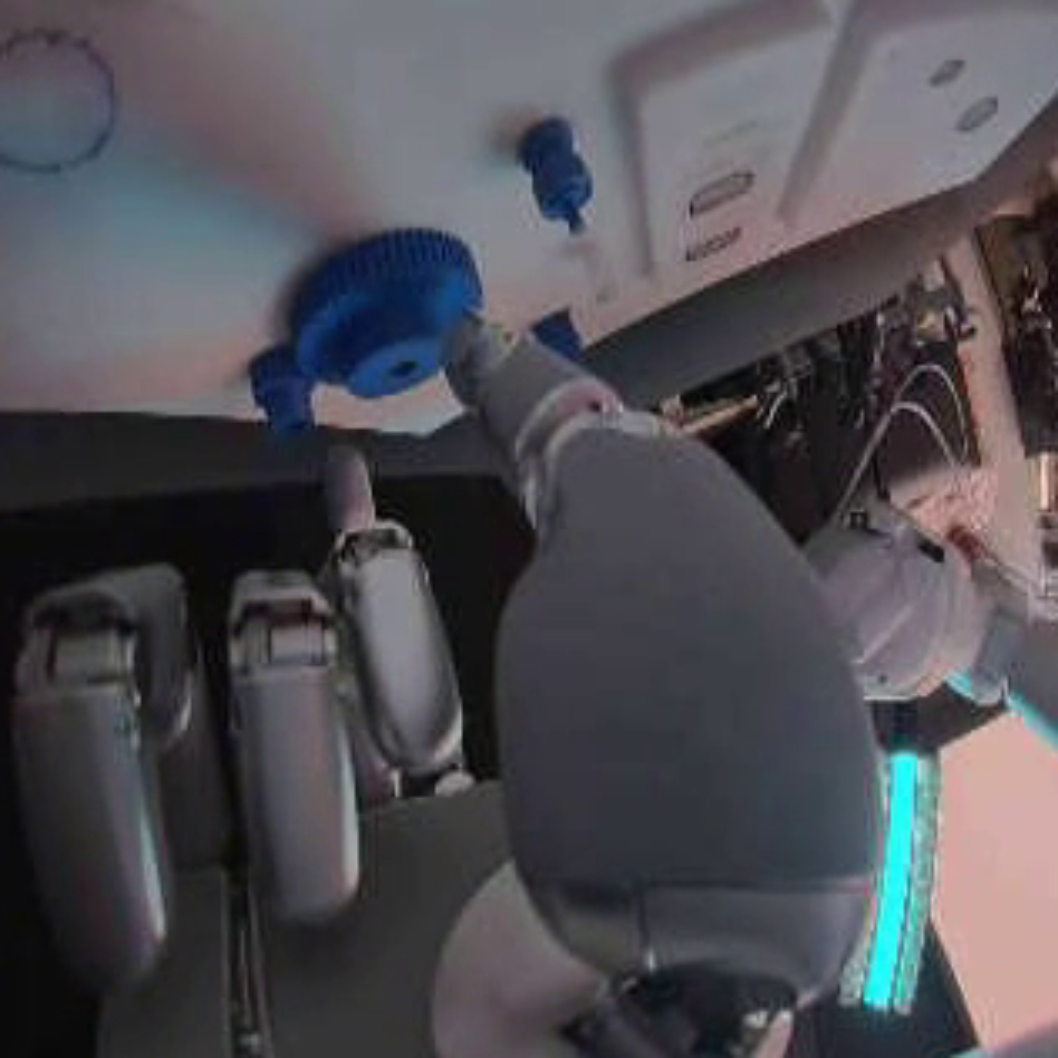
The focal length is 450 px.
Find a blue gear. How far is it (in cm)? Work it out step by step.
Pixel: (373, 319)
Edges: (292, 344), (479, 282)
Size in the image = sqrt((479 - 292)^2 + (344 - 282)^2) = 197 px
Actual size: about 5.5 cm
Distance from the camera = focal length * actual size / size in the image = 450 * 5.5 / 197 = 12.6 cm
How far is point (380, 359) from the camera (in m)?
0.123
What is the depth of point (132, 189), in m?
0.061
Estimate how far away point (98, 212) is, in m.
0.060
